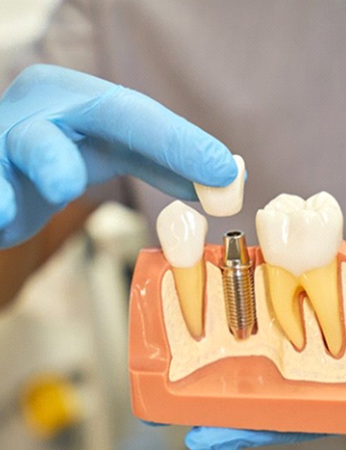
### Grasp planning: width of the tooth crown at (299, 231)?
It measures about 3 cm.

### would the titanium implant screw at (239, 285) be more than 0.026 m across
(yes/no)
no

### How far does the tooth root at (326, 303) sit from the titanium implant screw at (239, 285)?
Just about 3 cm.

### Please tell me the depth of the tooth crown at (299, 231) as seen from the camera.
It's roughly 37 cm from the lens.

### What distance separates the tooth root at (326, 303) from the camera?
That's 38 cm.

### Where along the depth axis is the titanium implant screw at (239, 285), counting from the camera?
Roughly 39 cm from the viewpoint.

